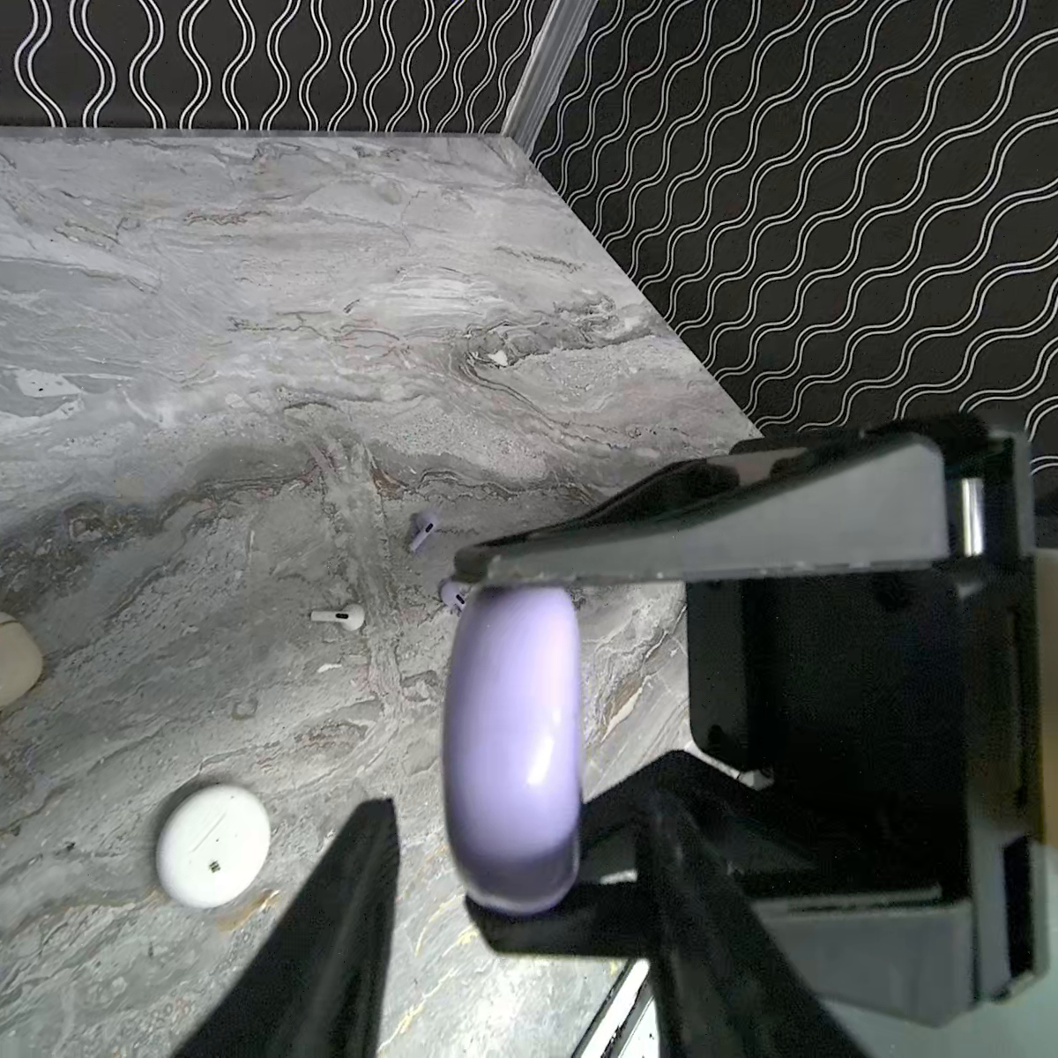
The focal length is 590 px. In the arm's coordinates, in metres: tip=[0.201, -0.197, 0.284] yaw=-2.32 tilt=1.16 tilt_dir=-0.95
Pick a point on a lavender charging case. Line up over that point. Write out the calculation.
Lavender charging case: pixel (515, 733)
Going straight down, the gripper lands at: (517, 836)
Error right in the picture ≈ -0.008 m
Error up in the picture ≈ 0.009 m
Picture right, in the arm's axes = (cos(yaw), sin(yaw)) = (cos(-2.32), sin(-2.32)) = (-0.681, -0.732)
Picture up, in the arm's axes = (-sin(yaw), cos(yaw)) = (0.732, -0.681)
Move = error right · picture right + error up · picture up = -0.008 · (-0.681, -0.732) + 0.009 · (0.732, -0.681) = (0.012, 0.000) m
New position = tip + move = (0.201, -0.197) + (0.012, 0.000) = (0.213, -0.197) m
Length of the move = √(0.012² + 0.000²) = 0.012 m
Lined up before moving (within 0.02 m)? 0.012 < 0.02, so yes
